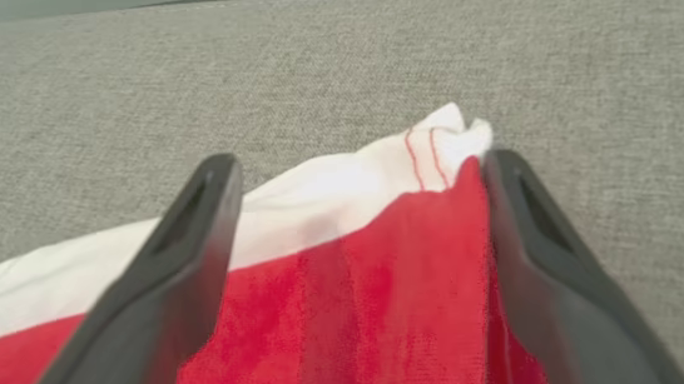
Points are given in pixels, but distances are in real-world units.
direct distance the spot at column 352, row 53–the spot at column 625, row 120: 3.0 in
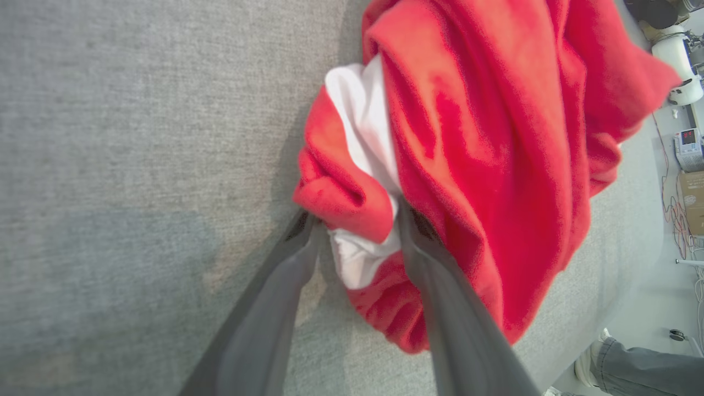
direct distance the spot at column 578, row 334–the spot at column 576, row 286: 1.8 in
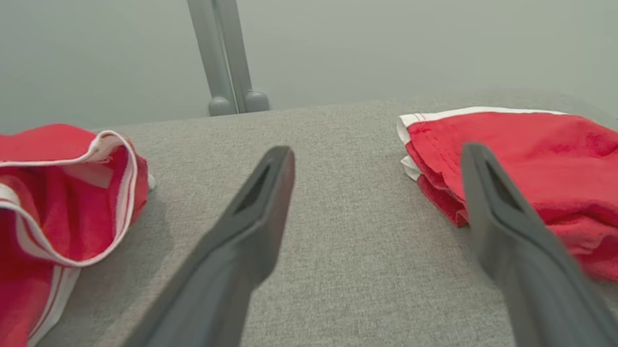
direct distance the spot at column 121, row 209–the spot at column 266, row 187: 7.3 in
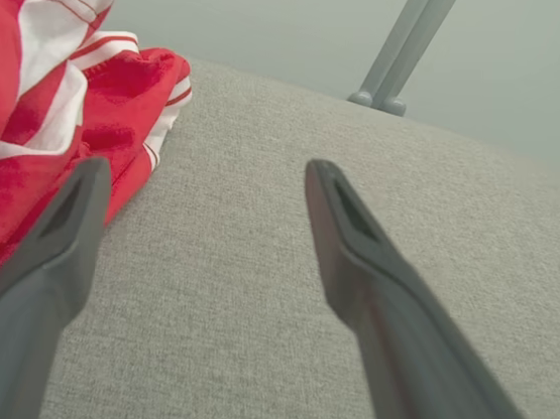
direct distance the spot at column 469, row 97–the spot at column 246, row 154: 25.3 in
